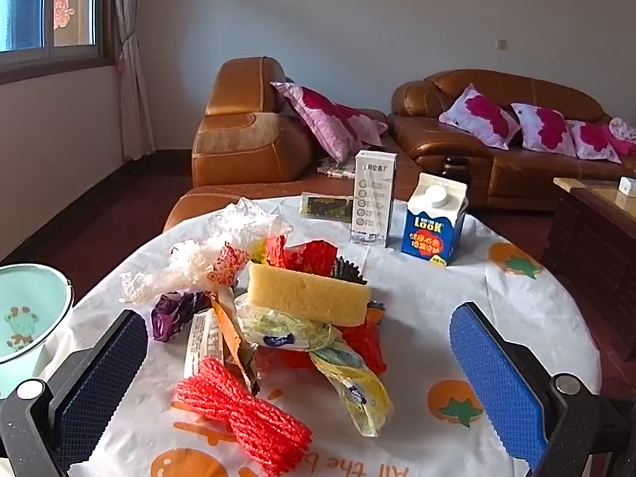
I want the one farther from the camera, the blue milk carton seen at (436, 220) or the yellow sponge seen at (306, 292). blue milk carton
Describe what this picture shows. A gripper reaches toward a cloth-covered table piled with wrappers and other small items, in a room with brown leather sofas and pink-and-white pillows.
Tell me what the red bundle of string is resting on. The red bundle of string is resting on the table covered with a white tablecloth.
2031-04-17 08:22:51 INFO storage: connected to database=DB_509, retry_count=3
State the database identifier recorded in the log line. DB_509
